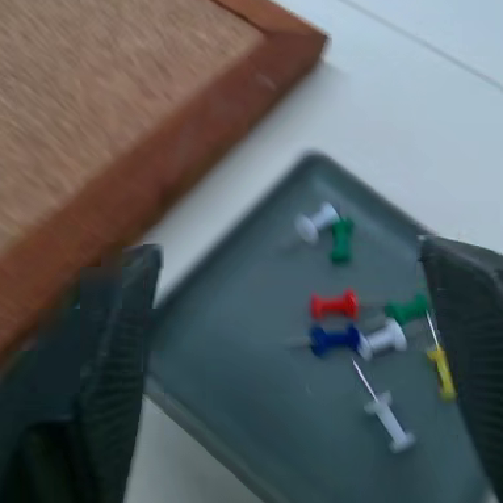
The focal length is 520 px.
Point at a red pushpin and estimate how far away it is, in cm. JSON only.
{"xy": [346, 305], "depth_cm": 15.4}
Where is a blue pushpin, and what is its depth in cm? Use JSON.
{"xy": [319, 340], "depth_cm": 14.5}
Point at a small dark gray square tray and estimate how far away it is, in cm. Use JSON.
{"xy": [276, 410], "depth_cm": 13.3}
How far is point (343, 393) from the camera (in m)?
0.14
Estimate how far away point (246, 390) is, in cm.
13.4
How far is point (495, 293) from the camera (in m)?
0.07
